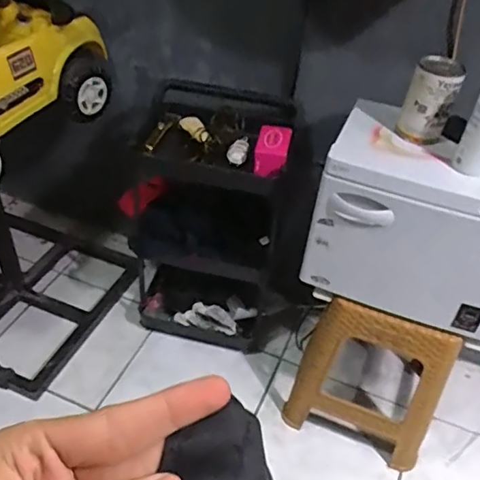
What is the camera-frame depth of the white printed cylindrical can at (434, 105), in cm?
102.6
